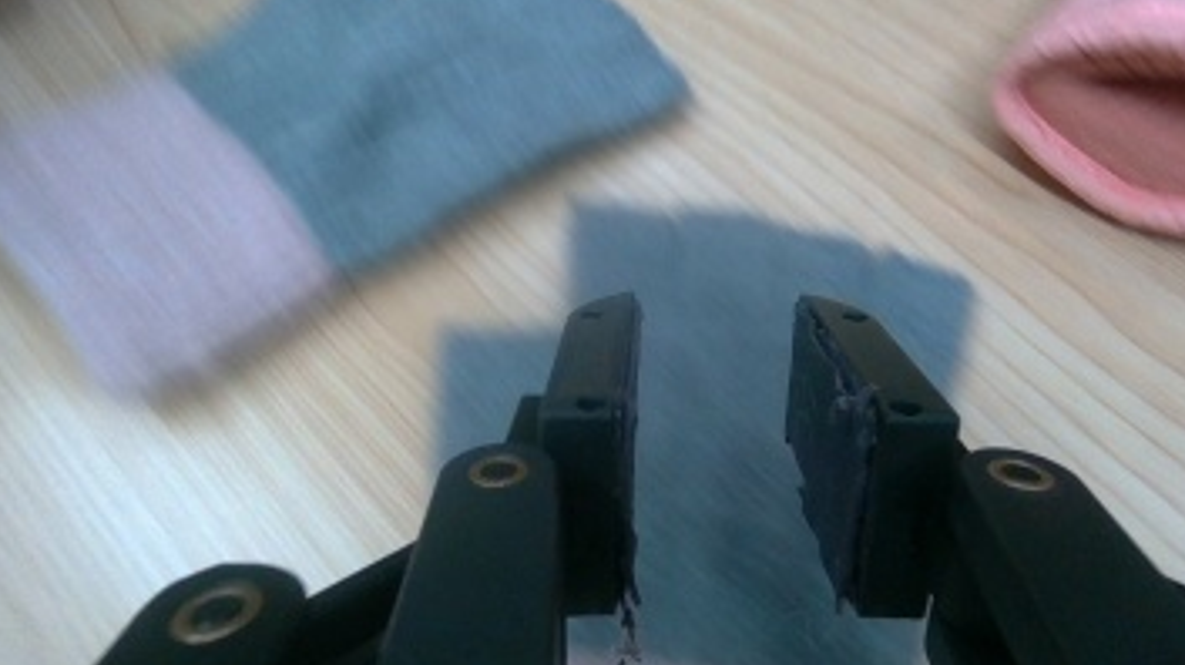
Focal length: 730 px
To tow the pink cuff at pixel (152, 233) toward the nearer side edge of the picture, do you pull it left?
yes

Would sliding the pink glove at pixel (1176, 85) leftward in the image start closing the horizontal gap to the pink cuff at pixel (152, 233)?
yes

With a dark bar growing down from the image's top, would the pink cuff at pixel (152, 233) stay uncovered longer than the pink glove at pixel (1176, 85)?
yes

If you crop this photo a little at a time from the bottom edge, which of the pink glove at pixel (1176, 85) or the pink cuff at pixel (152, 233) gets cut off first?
the pink cuff

